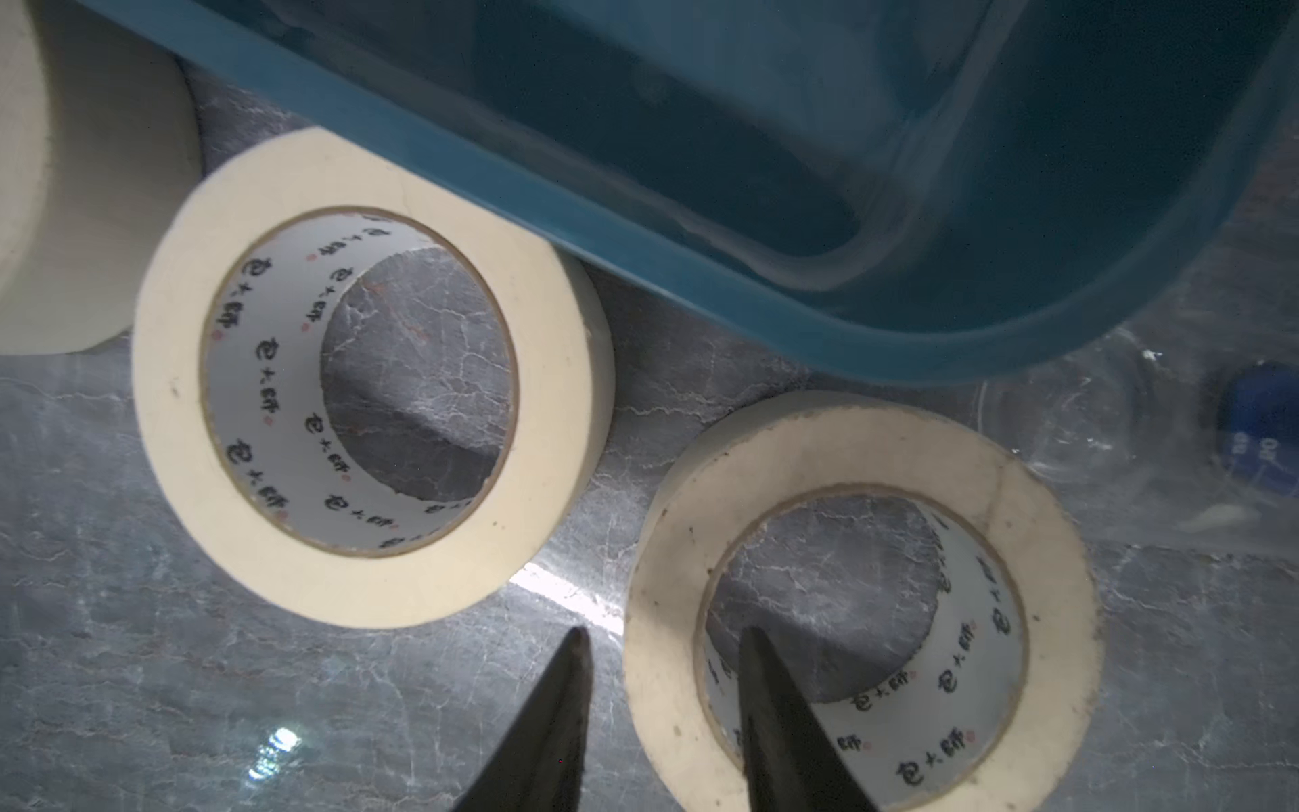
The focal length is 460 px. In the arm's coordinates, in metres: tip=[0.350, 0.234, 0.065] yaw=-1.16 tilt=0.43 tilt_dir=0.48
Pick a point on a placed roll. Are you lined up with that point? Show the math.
Placed roll: pixel (865, 444)
Where the gripper would land: (665, 611)
Gap right in the picture ≈ 0.047 m
Gap up in the picture ≈ 0.040 m
Picture right, in the arm's axes = (cos(yaw), sin(yaw)) = (cos(-1.16), sin(-1.16)) = (0.399, -0.917)
Picture up, in the arm's axes = (-sin(yaw), cos(yaw)) = (0.917, 0.399)
Move = gap right * picture right + gap up * picture up = 0.047 * (0.399, -0.917) + 0.040 * (0.917, 0.399) = (0.055, -0.027) m
New position = tip + move = (0.350, 0.234) + (0.055, -0.027) = (0.405, 0.207) m
Distance to move = sqrt(0.055^2 + (-0.027)^2) = 0.061 m
Lined up (within 0.02 m)? 0.061 >= 0.02, so no
